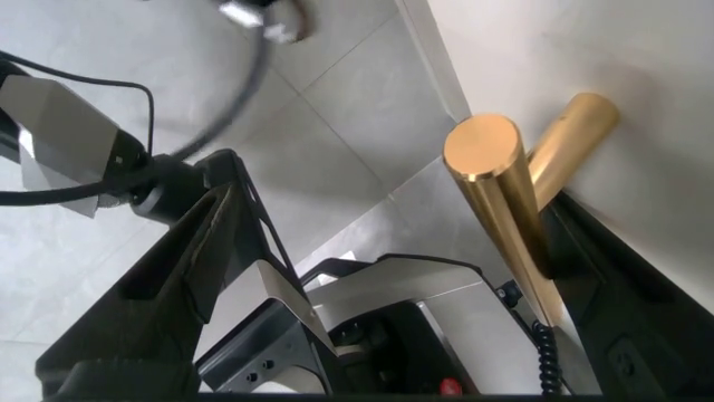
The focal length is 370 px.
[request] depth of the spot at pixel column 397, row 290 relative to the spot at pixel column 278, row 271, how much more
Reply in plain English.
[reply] By about 183 millimeters.
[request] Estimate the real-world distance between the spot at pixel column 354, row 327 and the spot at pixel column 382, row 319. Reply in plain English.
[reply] About 47 millimeters.
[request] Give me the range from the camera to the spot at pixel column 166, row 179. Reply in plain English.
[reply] I'd say 461 millimeters.
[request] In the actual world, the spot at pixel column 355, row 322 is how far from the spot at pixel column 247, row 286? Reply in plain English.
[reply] 272 millimeters
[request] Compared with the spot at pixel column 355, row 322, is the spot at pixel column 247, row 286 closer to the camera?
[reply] Yes
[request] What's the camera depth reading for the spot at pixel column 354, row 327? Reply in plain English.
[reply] That's 593 millimeters.
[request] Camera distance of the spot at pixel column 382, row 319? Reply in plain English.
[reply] 593 millimeters or so.
